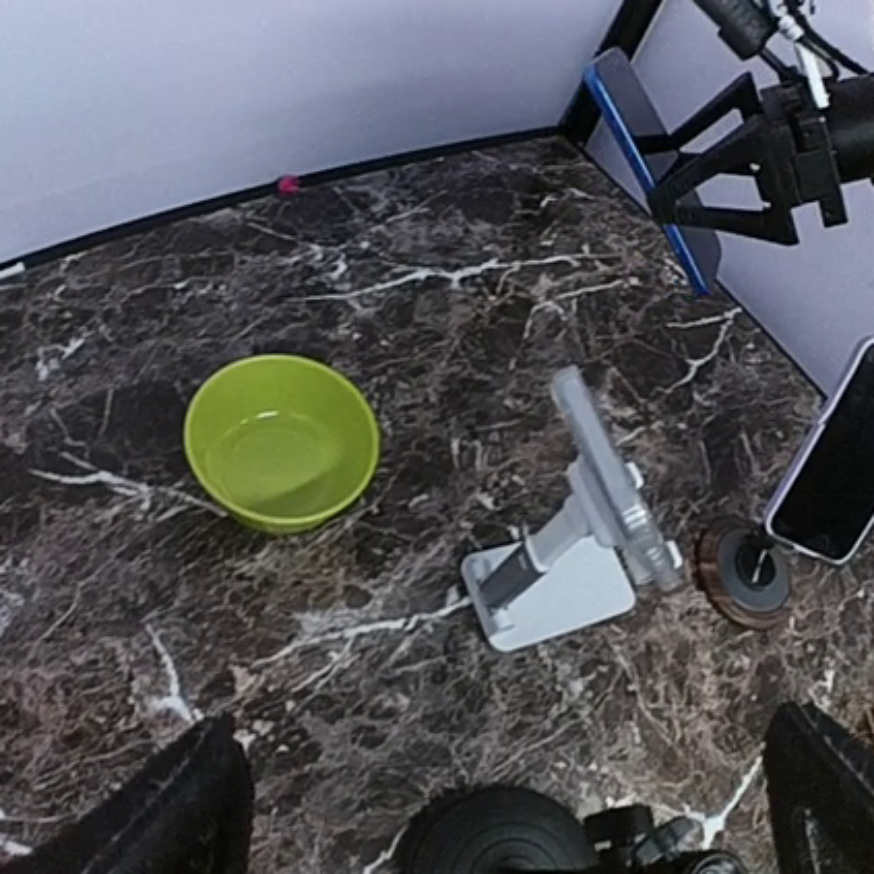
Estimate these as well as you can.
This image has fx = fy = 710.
**Question:** If the phone seen at <846, 472> were pushed a little toward the right edge of the frame, would it get farther from the centre?
**Answer:** Yes.

**Question:** Rotate the picture 90 degrees anticlockwise: which edge, top or bottom, is the lime-green bowl seen at <279, 439> now closer to?
**Answer:** Bottom.

**Question:** To slide the lime-green bowl seen at <279, 439> to the nearest side edge of the photo, which way should it move, right or left?
**Answer:** Left.

**Question:** Which direction, left or right, would you tug the phone seen at <846, 472> to get it nearer the middle of the image?
**Answer:** Left.

